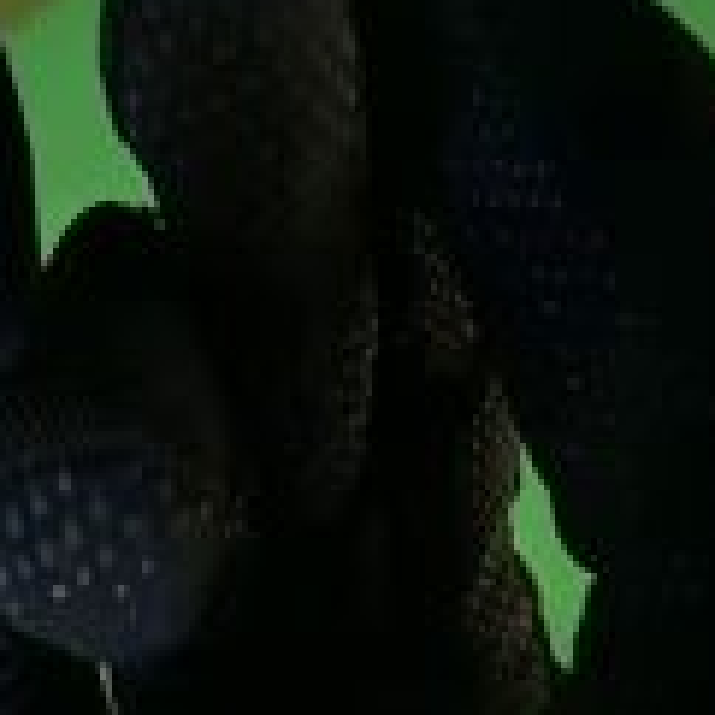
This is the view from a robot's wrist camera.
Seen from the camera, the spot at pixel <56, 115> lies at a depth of 74.9 centimetres.
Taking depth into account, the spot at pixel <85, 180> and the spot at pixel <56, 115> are 5.3 centimetres apart.
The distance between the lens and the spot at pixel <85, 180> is 76.6 centimetres.
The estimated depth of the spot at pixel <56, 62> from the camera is 74.1 centimetres.
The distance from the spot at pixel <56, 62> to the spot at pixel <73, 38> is 2.6 centimetres.
